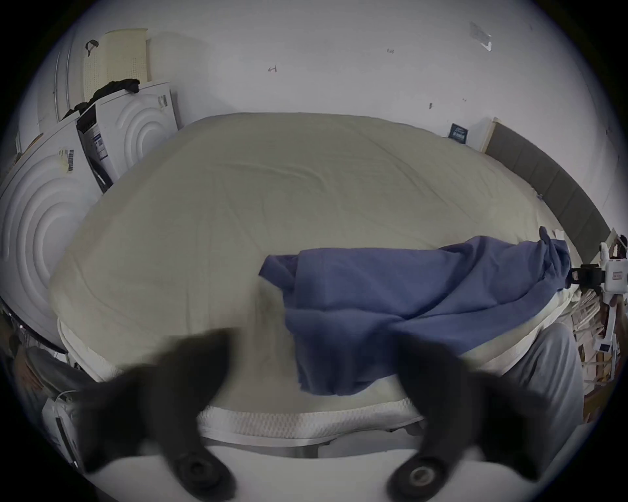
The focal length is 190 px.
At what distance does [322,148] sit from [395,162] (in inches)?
7.02

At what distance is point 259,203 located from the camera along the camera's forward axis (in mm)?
257

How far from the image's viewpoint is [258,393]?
0.117 m

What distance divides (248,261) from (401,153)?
0.489 metres

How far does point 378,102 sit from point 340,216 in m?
1.061

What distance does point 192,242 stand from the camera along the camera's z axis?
209 millimetres

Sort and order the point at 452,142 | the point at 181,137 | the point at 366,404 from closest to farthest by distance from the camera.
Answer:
1. the point at 366,404
2. the point at 181,137
3. the point at 452,142

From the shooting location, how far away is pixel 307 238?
0.219m

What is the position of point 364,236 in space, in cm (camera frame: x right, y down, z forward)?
(6.3, -2.0, 22.6)

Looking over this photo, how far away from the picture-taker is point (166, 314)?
148mm

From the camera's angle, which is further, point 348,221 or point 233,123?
point 233,123

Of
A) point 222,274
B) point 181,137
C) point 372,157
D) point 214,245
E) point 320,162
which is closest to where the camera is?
point 222,274

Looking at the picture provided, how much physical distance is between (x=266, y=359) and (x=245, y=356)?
19 mm

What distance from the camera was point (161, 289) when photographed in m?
0.164

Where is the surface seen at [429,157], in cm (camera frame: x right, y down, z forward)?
(36.0, -29.7, 46.1)

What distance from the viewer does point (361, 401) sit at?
117 mm

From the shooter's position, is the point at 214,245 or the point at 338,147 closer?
the point at 214,245

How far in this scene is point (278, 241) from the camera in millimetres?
215

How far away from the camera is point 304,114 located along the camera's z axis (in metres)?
0.715

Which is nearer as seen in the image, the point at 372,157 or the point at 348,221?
the point at 348,221

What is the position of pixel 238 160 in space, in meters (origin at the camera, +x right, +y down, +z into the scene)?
(-0.165, -0.197, 0.350)

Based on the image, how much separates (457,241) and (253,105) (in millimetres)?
1166

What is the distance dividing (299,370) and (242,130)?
0.684 m
